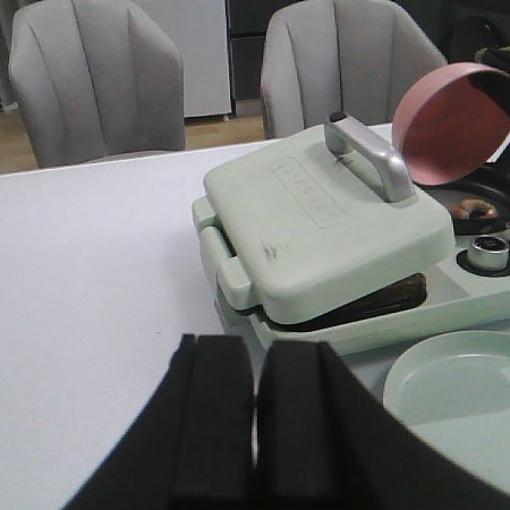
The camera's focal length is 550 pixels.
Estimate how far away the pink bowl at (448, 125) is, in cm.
55.5
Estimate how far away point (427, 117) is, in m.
0.539
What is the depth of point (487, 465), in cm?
38.6
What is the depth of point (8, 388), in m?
0.476
